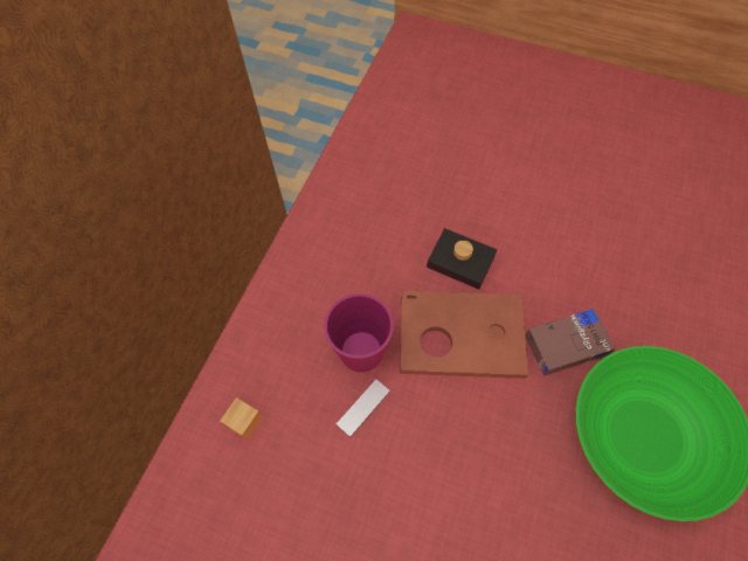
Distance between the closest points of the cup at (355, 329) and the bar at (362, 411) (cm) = 1.3 centimeters
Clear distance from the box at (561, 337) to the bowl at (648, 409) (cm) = 1.7 centimeters
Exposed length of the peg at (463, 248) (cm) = 0.9 centimeters
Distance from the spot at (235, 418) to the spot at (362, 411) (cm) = 13.2 centimeters
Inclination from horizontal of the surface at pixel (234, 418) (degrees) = 1°
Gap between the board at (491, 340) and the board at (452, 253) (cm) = 1.0 centimeters
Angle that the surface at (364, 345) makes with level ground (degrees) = 0°
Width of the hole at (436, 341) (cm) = 3.7 centimeters
